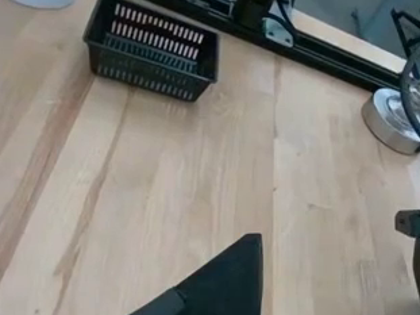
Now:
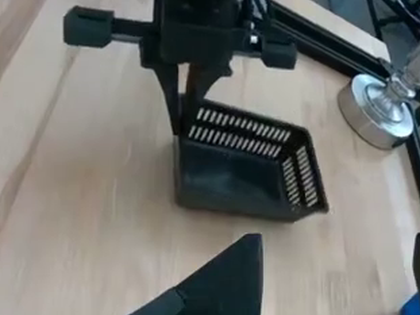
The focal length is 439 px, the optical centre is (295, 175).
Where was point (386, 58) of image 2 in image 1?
[405, 72]
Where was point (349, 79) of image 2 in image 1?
[371, 93]
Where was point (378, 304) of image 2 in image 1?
[407, 289]
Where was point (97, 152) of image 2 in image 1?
[157, 163]
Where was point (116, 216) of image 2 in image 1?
[175, 214]
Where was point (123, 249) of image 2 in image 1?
[182, 240]
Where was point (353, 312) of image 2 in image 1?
[382, 295]
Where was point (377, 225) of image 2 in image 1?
hidden
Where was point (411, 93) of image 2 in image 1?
out of view
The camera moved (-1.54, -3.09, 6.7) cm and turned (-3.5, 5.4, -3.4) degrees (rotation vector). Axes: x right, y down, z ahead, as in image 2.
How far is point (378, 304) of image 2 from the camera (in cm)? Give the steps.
In image 1: (407, 289)
Lens distortion: small
Without the rotation = (407, 289) rotated by (3.5, -5.4, 3.4) degrees = (357, 264)
Parallax in y = 264 - 304 = -40 px
Pixels from centre = 264 - 175 = 89 px
Depth = (focal length * move down - pixels from centre * move ahead) / parallax = (439 * (-3.09) - 89 * 6.7) / (-40) = (-1356.51 - 596.3) / (-40) = -1952.81 / (-40) = 48.8 cm
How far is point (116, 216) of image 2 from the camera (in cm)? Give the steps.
In image 1: (175, 214)
Lens distortion: small
Without the rotation = (175, 214) rotated by (3.5, -5.4, 3.4) degrees = (128, 179)
Parallax in y = 179 - 216 = -37 px
Pixels from centre = 179 - 175 = 4 px
Depth = (focal length * move down - pixels from centre * move ahead) / parallax = (439 * (-3.09) - 4 * 6.7) / (-37) = (-1356.51 - 26.8) / (-37) = -1383.31 / (-37) = 37.4 cm
